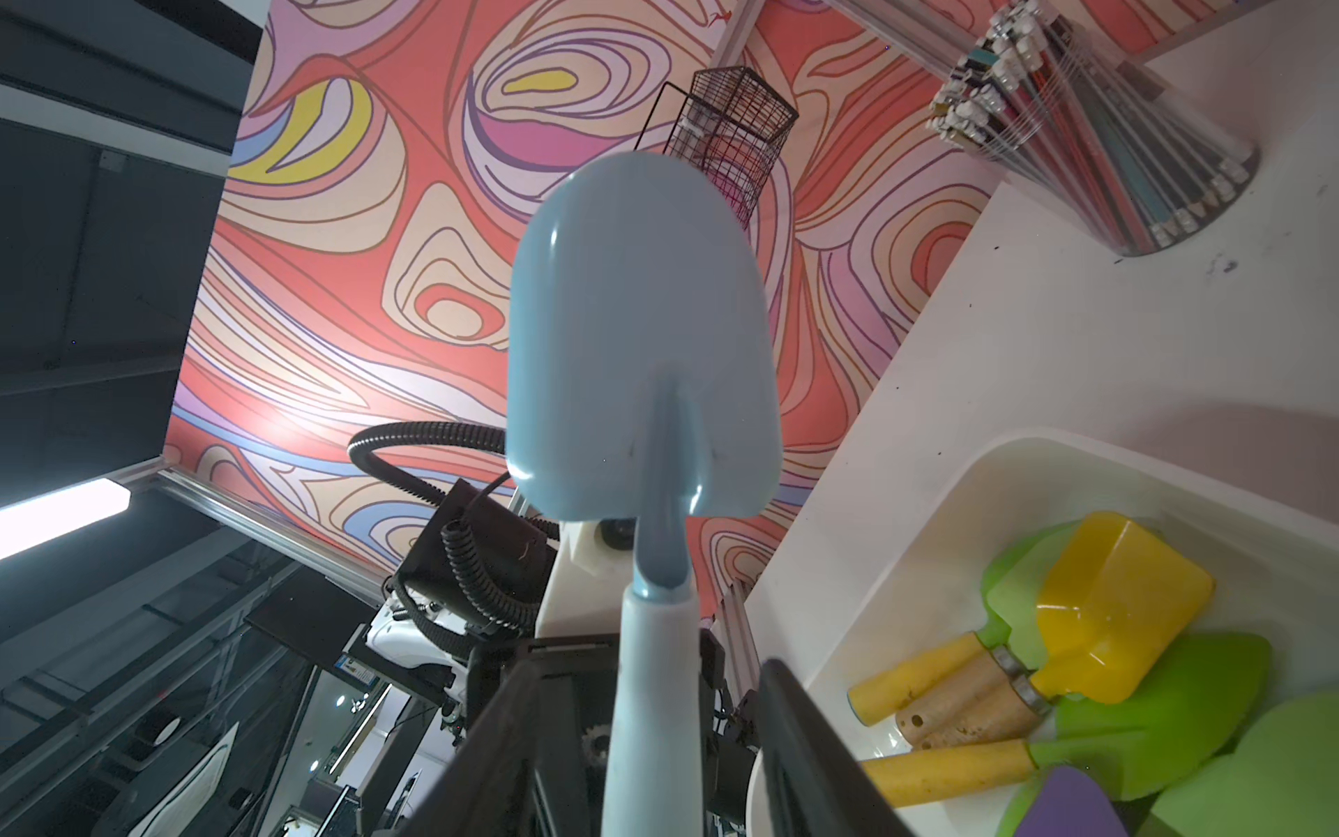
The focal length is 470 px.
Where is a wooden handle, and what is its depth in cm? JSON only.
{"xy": [890, 690], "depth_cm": 33.5}
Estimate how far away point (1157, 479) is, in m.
0.215
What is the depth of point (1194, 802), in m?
0.202
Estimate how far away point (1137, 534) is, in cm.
24.5
